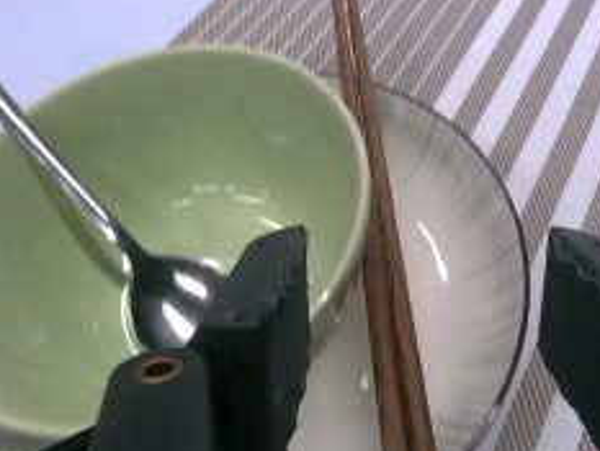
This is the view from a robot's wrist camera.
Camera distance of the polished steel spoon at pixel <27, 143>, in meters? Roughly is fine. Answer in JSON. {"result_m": 0.18}
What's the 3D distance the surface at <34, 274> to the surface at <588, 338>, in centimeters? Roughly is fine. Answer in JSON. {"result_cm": 17}
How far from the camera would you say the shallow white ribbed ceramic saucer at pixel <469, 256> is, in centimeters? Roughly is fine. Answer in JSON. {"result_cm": 19}
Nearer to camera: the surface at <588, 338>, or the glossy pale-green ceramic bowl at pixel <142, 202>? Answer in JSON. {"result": "surface at <588, 338>"}
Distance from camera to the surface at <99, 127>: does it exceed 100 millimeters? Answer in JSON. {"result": true}
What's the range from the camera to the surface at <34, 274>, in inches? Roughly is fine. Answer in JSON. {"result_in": 8}
